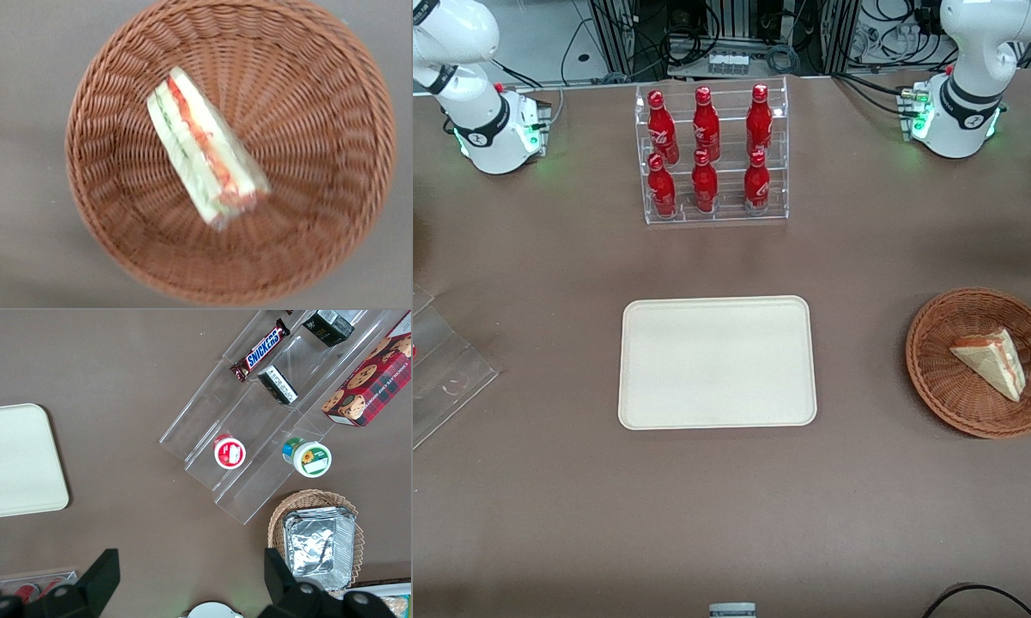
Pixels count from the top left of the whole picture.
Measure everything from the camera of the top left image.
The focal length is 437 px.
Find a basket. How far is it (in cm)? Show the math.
Pixel: (328, 63)
Edge pixels: (66, 144), (394, 144)
Size in pixels = 394 - 66 = 328 px
True size ≈ 29.0 cm
Distance from the camera = focal length * true size / size in pixels = 437 * 29.0 / 328 = 38.6 cm
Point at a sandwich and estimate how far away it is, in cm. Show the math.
Pixel: (206, 148)
Edge pixels: (173, 167), (228, 125)
Size in pixels = sqrt((228 - 173)^2 + (167 - 125)^2) = 69 px
True size ≈ 5.7 cm
Distance from the camera = focal length * true size / size in pixels = 437 * 5.7 / 69 = 36.1 cm
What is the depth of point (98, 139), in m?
0.427
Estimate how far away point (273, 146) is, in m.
0.421
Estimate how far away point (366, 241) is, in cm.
45.8
